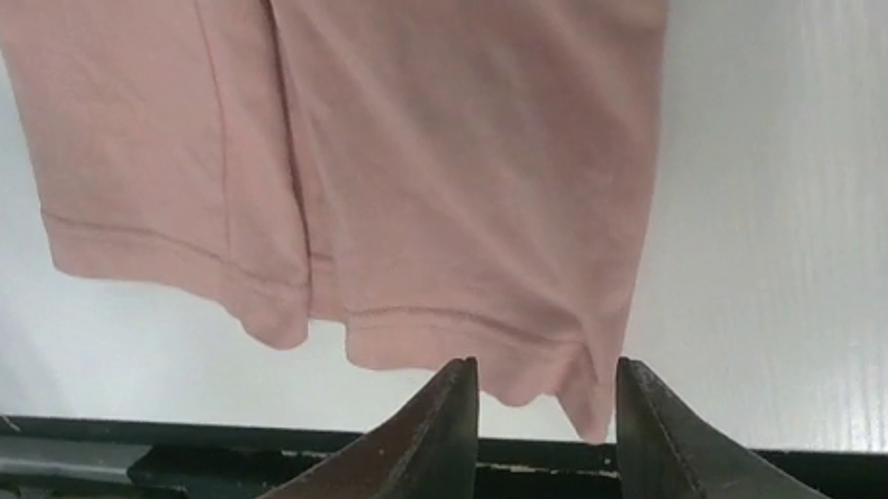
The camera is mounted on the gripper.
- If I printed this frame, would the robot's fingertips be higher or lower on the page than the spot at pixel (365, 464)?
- higher
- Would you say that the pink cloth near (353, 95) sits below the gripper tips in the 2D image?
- no
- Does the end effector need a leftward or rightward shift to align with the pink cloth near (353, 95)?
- left
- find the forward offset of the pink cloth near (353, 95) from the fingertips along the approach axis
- 0.103 m
